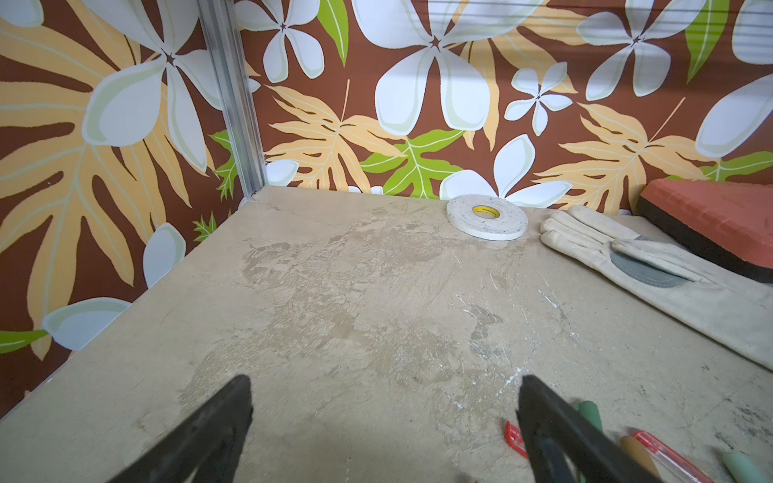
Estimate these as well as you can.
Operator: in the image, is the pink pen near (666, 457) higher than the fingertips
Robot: No
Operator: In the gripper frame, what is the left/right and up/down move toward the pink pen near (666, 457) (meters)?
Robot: 0.188 m to the right, 0.115 m down
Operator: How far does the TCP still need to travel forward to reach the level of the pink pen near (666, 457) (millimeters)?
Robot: Approximately 37 mm
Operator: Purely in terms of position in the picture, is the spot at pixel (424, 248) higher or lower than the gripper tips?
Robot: Higher
